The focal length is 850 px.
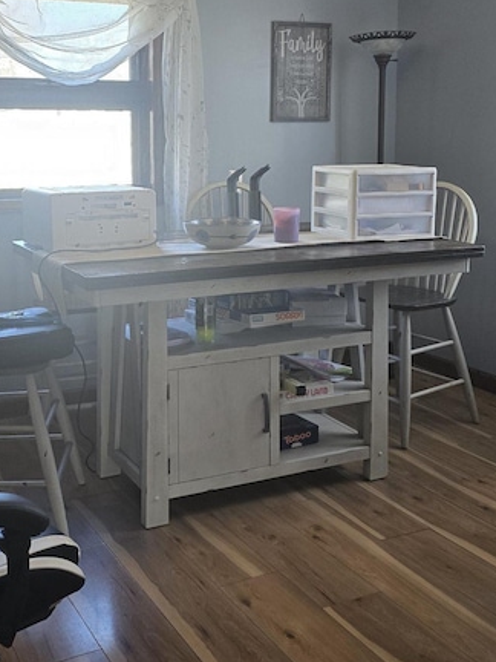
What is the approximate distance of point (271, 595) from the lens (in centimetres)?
242

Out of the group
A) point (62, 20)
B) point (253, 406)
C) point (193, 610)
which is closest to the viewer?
point (193, 610)

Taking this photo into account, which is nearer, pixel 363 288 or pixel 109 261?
pixel 109 261

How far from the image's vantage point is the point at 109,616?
230 cm

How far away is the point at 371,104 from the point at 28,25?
6.36 feet

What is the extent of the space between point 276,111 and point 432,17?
0.95 metres

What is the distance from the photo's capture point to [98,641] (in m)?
2.19

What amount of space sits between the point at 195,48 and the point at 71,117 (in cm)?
67

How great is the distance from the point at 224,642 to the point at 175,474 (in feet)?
2.31

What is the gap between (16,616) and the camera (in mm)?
1573

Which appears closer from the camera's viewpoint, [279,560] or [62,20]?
[279,560]

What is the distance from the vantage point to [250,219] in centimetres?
294

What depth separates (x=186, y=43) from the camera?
385cm

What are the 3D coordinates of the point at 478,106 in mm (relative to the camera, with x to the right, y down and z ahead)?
(1121, -1098, 4128)

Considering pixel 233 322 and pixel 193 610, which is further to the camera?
pixel 233 322

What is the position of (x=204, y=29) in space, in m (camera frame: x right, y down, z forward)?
(-0.21, -1.46, 3.98)

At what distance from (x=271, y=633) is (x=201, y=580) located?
32cm

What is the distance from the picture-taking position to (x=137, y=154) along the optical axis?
4.00 meters

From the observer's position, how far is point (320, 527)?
111 inches

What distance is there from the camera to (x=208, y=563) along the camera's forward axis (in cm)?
258

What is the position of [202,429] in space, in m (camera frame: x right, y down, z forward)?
(-0.15, 0.32, 2.82)

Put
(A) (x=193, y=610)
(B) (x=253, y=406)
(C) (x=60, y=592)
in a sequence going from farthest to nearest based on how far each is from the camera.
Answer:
(B) (x=253, y=406) → (A) (x=193, y=610) → (C) (x=60, y=592)

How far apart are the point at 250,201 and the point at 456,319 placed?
1656mm
